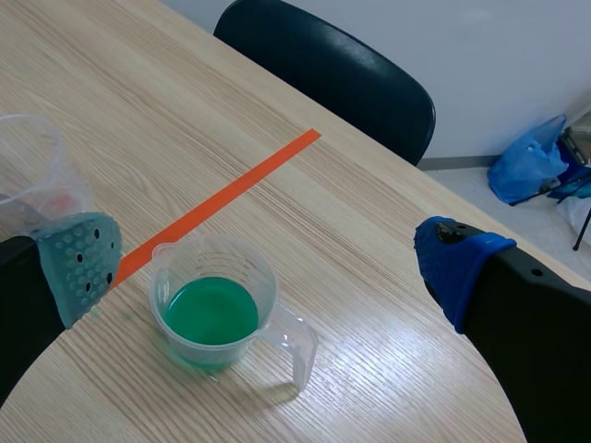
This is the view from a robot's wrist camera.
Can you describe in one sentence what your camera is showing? A clear plastic measuring cup with green liquid stands on a light wood-grain table between two gripper fingers, with a strip of orange-red tape, part of another clear container and a dark chair also in view.
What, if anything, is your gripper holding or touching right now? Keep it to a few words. Nothing is held.
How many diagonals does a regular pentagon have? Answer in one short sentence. A regular pentagon has five diagonals.
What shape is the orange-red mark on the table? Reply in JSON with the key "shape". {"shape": "long, straight, narrow strip"}
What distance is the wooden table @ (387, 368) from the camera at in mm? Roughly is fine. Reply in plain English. The depth of the wooden table @ (387, 368) is 352mm.
